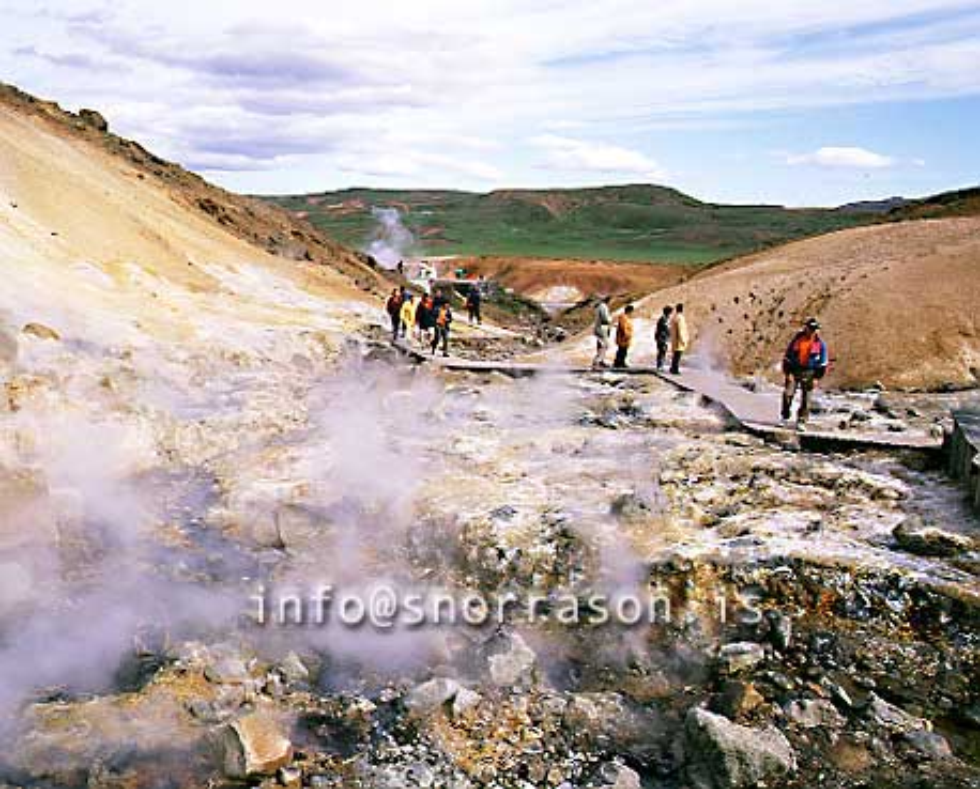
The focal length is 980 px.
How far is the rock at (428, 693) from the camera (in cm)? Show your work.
Edge pixels: (406, 707), (458, 681)
Physical size: about 36.0 cm
Size in the image = sqrt((458 - 406)^2 + (707 - 681)^2) = 58 px
Depth = focal length * physical size / size in the image = 980 * 36.0 / 58 = 608.3 cm
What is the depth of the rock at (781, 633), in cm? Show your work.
Edge pixels: (779, 611), (782, 650)
Physical size: about 28.3 cm
Size in the image = sqrt((782 - 779)^2 + (650 - 611)^2) = 39 px
Depth = focal length * physical size / size in the image = 980 * 28.3 / 39 = 711.1 cm
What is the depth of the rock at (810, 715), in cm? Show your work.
Edge pixels: (783, 713), (840, 713)
Physical size: about 34.6 cm
Size in the image = 840 - 783 = 57 px
Depth = focal length * physical size / size in the image = 980 * 34.6 / 57 = 594.9 cm
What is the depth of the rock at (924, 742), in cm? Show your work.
Edge pixels: (906, 732), (952, 756)
Physical size: about 30.2 cm
Size in the image = sqrt((952 - 906)^2 + (756 - 732)^2) = 52 px
Depth = focal length * physical size / size in the image = 980 * 30.2 / 52 = 569.2 cm
